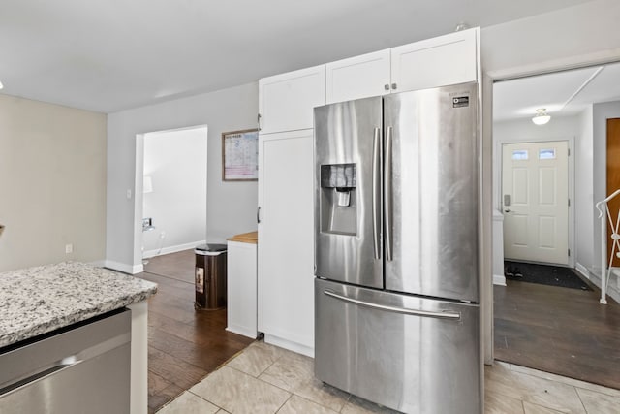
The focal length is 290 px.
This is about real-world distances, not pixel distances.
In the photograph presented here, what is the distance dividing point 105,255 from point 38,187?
1391mm

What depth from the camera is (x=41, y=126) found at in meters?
4.02

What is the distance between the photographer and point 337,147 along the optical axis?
1.84 meters

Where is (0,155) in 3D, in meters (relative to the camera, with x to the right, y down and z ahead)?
(-3.93, -0.65, 3.66)

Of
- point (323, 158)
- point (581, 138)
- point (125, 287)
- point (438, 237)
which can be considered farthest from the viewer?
point (581, 138)

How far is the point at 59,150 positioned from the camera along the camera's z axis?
4.20 meters

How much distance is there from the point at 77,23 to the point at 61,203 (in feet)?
10.2

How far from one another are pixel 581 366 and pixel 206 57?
3.97m

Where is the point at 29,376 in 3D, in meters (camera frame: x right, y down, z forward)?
(-0.75, 0.46, 0.78)

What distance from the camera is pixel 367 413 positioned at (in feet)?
5.60

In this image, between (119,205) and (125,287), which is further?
(119,205)

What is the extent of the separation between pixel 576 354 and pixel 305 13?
3.31m

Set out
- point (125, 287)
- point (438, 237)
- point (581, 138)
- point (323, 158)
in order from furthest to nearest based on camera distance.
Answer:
point (581, 138) → point (323, 158) → point (438, 237) → point (125, 287)

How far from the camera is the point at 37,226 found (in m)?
4.02

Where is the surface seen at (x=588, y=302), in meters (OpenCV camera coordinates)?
(3.15, 1.09, 3.27)

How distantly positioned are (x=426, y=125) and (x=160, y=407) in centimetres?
225

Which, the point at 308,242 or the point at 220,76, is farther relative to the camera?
the point at 220,76

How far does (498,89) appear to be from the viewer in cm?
355

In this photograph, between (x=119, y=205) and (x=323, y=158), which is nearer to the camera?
(x=323, y=158)

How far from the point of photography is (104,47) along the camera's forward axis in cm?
254

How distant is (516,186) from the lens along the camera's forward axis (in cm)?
520

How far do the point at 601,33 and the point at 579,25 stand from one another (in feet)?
0.44

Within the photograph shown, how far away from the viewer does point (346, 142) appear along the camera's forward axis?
1.80m
